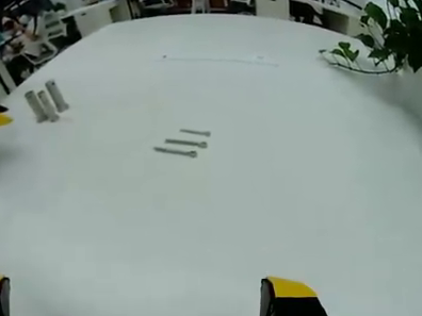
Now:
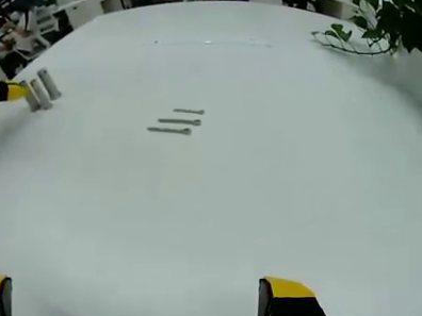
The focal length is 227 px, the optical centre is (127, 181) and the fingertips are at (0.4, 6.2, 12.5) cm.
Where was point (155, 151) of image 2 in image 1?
[161, 170]
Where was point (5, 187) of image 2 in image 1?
[10, 198]
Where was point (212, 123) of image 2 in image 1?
[218, 143]
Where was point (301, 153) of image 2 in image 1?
[303, 177]
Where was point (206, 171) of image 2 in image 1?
[210, 194]
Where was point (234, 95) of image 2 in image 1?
[241, 115]
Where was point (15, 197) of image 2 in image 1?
[20, 209]
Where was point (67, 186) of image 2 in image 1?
[73, 203]
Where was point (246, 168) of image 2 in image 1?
[250, 191]
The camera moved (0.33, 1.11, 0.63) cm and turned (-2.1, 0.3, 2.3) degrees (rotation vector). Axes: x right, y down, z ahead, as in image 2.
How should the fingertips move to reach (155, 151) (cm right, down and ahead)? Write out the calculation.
In image 1: (161, 170)
Lens distortion: too large to triangulate
Depth by eye ≈ 24.4 cm
Right of the camera = (x - centre x) · depth / focal length = (155 - 127) · 24.4 / 227 = 3.0 cm
Down from the camera = (y - centre y) · depth / focal length = (151 - 181) · 24.4 / 227 = -3.2 cm
Offset = (right, down, depth) - fingertips = (3.0, -3.2, 24.4) - (0.4, 6.2, 12.5) = (2.6, -9.4, 11.9) cm
If I closed now, would that point be between the fingertips? no
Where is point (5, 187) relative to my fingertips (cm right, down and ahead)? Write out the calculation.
In image 1: (10, 198)
Lens distortion: too large to triangulate
Depth by eye ≈ 28.6 cm
Right of the camera ≈ -17.1 cm
Down from the camera ≈ 0.8 cm
Offset = (right, down, depth) - fingertips = (-17.1, 0.8, 28.6) - (0.4, 6.2, 12.5) = (-17.5, -5.4, 16.1) cm
If I closed now, would that point be between the fingertips? no
